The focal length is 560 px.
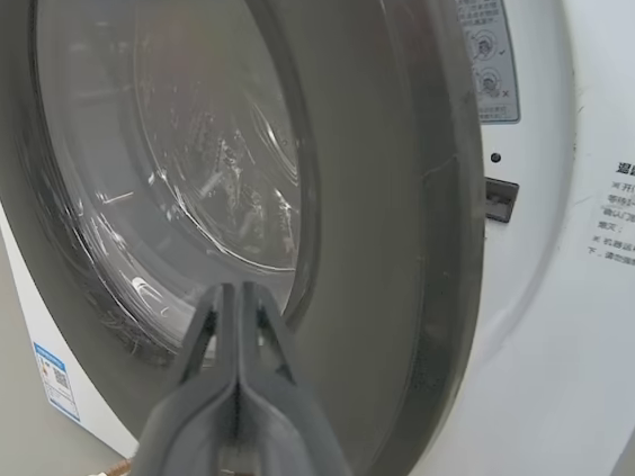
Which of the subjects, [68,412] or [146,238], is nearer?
[146,238]

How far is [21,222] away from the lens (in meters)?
0.463

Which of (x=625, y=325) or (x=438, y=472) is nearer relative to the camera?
(x=625, y=325)

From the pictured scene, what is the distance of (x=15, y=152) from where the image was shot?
435mm

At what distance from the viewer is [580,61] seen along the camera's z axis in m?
0.241

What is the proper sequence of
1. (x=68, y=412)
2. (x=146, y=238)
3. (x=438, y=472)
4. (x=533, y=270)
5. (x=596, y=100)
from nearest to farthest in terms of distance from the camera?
1. (x=596, y=100)
2. (x=533, y=270)
3. (x=438, y=472)
4. (x=146, y=238)
5. (x=68, y=412)

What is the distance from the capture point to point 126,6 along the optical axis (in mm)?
364

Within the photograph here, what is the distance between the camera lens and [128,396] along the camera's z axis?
0.454m

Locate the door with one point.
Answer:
[401, 142]

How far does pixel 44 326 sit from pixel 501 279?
20.33 inches

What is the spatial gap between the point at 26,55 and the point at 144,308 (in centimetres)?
22.6

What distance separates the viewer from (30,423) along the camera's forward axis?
69.4 centimetres

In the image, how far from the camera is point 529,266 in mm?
302

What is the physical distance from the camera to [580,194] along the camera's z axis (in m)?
0.264

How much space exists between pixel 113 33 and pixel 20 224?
0.665 feet

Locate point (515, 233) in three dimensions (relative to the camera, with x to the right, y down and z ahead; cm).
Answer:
(9.7, -0.3, 30.0)

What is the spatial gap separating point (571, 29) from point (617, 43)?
0.018 meters

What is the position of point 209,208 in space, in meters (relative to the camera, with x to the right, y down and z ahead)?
(-0.087, -0.024, 0.438)
